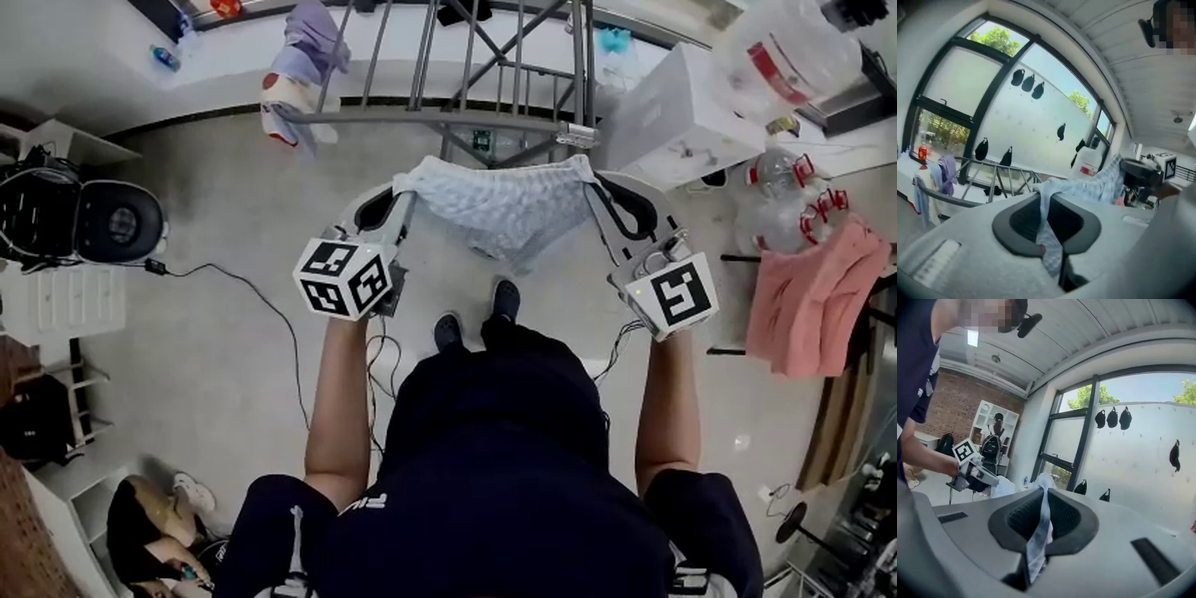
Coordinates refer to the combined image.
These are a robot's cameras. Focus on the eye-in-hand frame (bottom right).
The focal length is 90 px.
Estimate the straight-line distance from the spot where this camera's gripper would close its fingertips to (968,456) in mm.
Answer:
255

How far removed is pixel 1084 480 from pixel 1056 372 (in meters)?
1.93

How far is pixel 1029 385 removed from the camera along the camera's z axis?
2.08 metres

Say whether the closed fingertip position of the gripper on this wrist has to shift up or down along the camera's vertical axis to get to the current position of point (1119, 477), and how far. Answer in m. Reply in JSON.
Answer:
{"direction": "down", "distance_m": 0.250}

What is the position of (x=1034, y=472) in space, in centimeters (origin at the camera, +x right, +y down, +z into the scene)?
(-26.3, 50.9, 180.6)

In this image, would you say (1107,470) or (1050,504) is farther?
(1107,470)

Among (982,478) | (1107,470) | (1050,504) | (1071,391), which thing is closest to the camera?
(1050,504)

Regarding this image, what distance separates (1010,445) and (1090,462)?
7.155ft

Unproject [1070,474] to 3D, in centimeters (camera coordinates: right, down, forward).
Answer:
(33.7, 35.6, 118.3)

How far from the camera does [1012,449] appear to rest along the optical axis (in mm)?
2481

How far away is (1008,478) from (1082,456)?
6.631ft

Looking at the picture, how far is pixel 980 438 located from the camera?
75.92 inches

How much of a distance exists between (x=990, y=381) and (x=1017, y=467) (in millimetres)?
2294

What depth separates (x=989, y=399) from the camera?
6.277 feet

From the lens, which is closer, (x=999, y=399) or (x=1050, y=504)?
(x=1050, y=504)

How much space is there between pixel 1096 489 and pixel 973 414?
9.561 ft

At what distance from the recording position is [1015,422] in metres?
2.22

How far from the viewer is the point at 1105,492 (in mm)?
793

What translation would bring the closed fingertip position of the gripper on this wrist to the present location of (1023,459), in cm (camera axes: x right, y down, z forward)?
(-45.5, 17.8, 162.0)

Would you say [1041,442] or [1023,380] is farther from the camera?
[1023,380]

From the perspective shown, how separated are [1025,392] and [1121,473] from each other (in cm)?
258.2

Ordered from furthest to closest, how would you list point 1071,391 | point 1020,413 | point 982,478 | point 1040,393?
1. point 1020,413
2. point 1040,393
3. point 1071,391
4. point 982,478

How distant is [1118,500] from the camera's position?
2.217ft

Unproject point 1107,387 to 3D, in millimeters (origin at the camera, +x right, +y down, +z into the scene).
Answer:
(901, -916, 996)

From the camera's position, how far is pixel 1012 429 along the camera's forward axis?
2.21 metres

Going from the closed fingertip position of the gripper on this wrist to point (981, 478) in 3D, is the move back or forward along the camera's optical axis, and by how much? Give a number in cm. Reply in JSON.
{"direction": "forward", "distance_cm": 12.6}

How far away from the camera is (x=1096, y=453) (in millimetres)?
997
